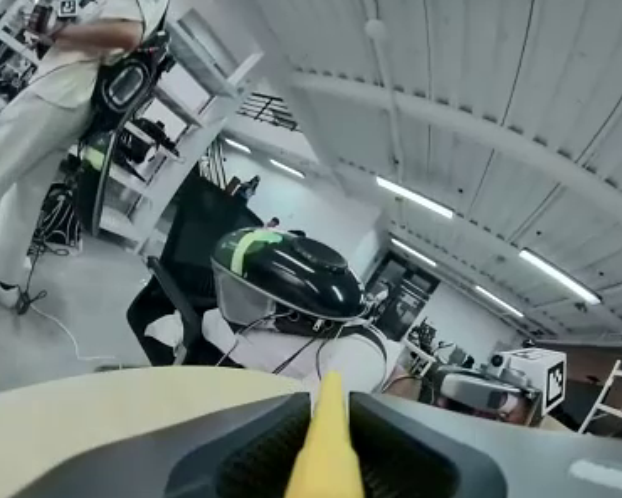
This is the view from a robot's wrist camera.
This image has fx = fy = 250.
measured depth of the spot at pixel (466,180) = 9 feet
the spot at pixel (498,325) depth value = 16 feet
camera range to the spot at pixel (528,286) = 12 feet
the spot at pixel (310,328) depth = 2 feet
direct distance the spot at pixel (466,266)–the spot at pixel (310,328) = 18 feet
